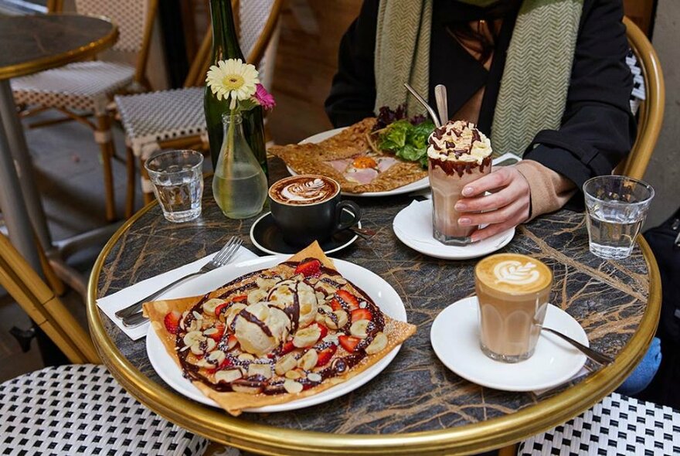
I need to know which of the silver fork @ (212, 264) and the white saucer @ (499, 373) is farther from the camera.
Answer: The silver fork
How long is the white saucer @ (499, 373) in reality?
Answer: 0.152 meters
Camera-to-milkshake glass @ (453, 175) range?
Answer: 1.122 meters
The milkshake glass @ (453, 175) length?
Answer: 0.141 meters
